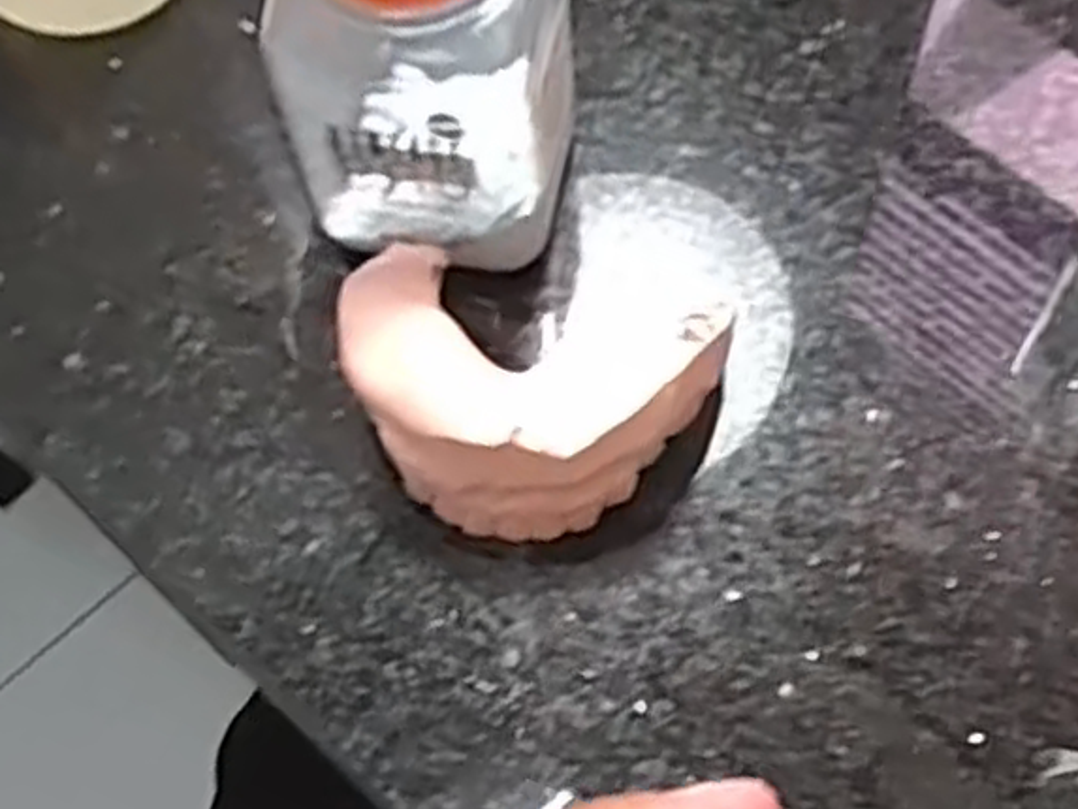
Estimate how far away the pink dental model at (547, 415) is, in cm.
20.4
